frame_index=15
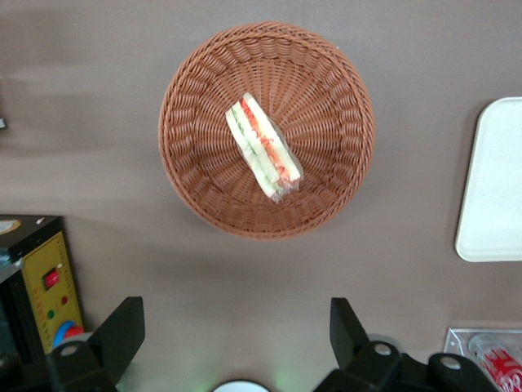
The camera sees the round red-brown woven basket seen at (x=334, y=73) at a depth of 406 millimetres.
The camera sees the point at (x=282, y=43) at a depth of 398 millimetres.
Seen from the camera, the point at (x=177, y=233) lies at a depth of 542 millimetres.
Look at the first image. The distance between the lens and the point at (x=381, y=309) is 585 millimetres.
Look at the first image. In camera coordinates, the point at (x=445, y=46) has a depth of 435 millimetres.
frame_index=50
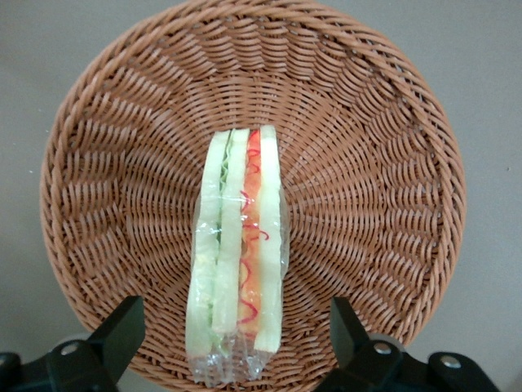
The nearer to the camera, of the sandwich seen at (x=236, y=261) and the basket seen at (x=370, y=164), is the sandwich.
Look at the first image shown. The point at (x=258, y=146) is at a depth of 395 millimetres.
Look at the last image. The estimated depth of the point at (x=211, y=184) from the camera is 201 millimetres.
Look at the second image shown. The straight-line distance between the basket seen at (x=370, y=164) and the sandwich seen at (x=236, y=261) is 140 millimetres.
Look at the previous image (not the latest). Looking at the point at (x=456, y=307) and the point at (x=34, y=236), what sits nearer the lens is the point at (x=34, y=236).
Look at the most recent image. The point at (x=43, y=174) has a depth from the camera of 218 millimetres.
